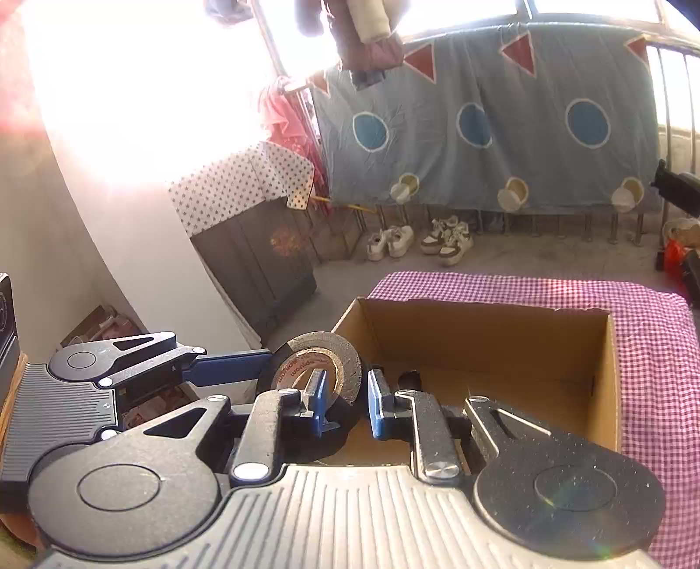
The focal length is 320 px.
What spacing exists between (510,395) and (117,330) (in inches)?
46.20

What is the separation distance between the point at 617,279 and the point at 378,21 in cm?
129.7

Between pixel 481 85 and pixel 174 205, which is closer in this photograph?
pixel 174 205

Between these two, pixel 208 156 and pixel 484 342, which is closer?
pixel 484 342

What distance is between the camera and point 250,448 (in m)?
0.063

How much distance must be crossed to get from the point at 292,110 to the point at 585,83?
1532 mm

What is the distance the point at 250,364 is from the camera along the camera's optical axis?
19.3cm

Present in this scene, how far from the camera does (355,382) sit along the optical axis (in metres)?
0.145

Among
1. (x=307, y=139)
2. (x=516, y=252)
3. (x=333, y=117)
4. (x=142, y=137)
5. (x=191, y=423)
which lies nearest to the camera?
(x=191, y=423)

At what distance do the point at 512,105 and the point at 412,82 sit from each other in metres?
0.468

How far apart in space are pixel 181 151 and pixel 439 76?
3.705ft

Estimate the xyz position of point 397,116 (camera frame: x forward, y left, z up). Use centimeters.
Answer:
(139.8, -23.4, 88.3)

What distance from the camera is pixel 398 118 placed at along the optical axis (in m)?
1.402

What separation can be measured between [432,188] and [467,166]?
0.232 m

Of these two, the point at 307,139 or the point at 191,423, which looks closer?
the point at 191,423

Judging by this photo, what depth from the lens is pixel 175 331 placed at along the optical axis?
3.092ft

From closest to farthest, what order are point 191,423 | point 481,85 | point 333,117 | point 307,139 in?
point 191,423
point 481,85
point 333,117
point 307,139

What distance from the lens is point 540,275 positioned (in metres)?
1.200

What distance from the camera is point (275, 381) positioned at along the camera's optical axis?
167 millimetres

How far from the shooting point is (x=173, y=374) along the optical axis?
169mm

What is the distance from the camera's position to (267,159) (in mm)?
1198

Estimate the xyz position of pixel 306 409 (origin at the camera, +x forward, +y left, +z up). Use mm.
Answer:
(98, 13, -34)

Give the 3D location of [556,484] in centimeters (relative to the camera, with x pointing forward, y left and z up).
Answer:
(4.5, -3.9, -3.5)
